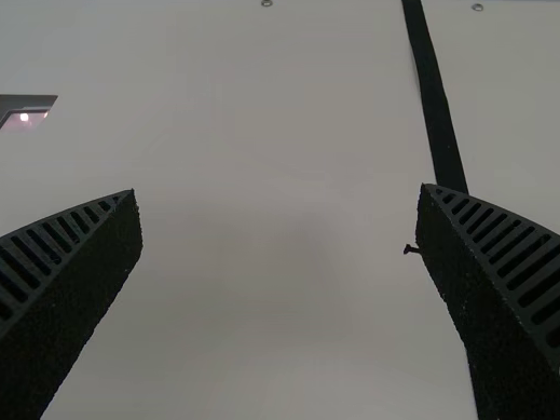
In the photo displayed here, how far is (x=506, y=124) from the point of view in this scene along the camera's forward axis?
1.225 ft

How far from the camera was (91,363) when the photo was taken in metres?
0.269

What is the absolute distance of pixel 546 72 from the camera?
41.5 cm

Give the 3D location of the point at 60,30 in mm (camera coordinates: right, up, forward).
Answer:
(-253, 208, 499)

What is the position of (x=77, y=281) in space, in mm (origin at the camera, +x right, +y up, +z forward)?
(-43, -15, 92)

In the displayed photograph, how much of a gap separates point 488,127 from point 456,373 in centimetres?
22.6

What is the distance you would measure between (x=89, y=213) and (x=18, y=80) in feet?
1.400

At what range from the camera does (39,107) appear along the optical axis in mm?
420

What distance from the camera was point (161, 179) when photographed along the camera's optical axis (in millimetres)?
356

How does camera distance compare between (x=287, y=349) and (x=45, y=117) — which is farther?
(x=45, y=117)

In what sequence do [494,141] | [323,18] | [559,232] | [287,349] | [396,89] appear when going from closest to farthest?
[287,349] → [559,232] → [494,141] → [396,89] → [323,18]

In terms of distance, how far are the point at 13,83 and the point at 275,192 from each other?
0.311m

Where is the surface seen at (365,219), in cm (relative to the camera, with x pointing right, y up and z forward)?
(6.5, -0.7, 32.1)

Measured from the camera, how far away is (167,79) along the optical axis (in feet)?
1.428

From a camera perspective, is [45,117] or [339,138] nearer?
[339,138]

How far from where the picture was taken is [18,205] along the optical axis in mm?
348

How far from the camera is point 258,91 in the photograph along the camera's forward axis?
0.417 metres

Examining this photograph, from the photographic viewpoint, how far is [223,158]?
0.366 meters

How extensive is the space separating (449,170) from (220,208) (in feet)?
0.623

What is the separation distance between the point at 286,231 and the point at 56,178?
201mm

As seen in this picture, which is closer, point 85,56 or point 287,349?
point 287,349

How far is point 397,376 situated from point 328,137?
20.6cm

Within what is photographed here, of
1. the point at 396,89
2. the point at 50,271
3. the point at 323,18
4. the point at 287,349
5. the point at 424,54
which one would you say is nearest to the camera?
the point at 50,271
